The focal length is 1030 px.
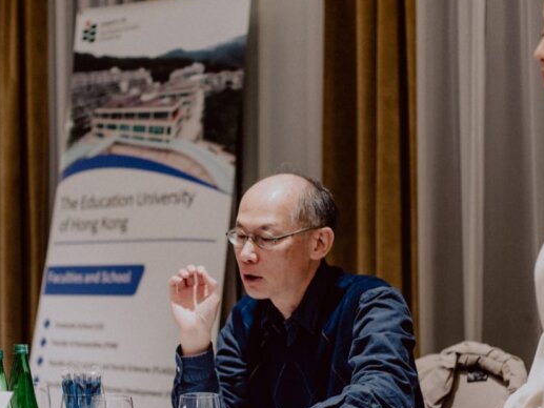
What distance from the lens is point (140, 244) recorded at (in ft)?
12.6

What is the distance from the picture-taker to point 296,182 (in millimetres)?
2159

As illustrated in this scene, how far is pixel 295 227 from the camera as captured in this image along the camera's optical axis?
83.2 inches

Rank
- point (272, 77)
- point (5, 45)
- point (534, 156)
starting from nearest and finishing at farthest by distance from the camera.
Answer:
point (534, 156)
point (272, 77)
point (5, 45)

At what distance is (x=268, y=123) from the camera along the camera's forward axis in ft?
12.7

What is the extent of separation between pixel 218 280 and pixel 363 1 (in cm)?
107

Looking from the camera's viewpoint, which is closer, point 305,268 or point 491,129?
point 305,268

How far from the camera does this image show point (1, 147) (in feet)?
14.6

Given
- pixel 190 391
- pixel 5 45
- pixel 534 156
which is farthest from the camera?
pixel 5 45

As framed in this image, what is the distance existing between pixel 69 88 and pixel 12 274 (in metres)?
0.83

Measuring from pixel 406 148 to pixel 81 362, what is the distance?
5.00ft

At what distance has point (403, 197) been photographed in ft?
11.2

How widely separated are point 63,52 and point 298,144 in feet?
4.16

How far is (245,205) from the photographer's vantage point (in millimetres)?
2173

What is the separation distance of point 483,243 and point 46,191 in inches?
79.5

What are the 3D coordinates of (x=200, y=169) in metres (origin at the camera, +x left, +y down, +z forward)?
(0.26, -0.12, 3.72)

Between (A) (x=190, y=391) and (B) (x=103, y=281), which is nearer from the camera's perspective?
(A) (x=190, y=391)

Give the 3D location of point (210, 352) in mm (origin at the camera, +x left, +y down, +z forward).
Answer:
(125, 306, 2098)

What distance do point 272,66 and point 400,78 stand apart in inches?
24.2

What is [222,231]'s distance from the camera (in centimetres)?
362

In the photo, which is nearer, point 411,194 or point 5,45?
point 411,194

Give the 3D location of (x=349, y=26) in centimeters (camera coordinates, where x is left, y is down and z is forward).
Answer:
(-27, -61, 356)

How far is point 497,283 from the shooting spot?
3.29 metres
